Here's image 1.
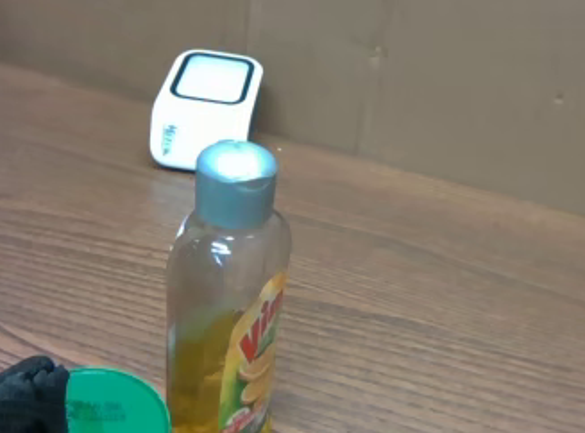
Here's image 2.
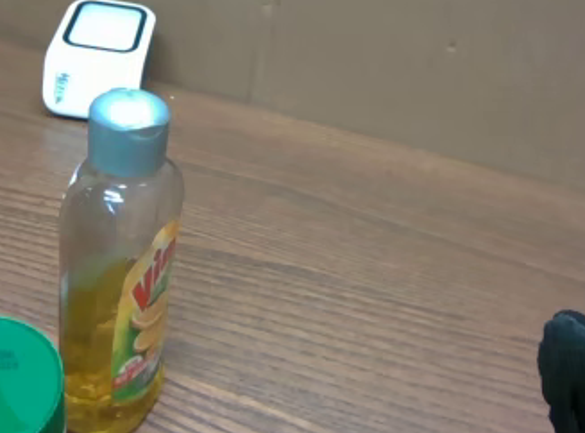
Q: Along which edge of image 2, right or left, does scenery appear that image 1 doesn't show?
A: Right.
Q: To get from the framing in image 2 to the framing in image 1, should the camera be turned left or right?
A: Left.
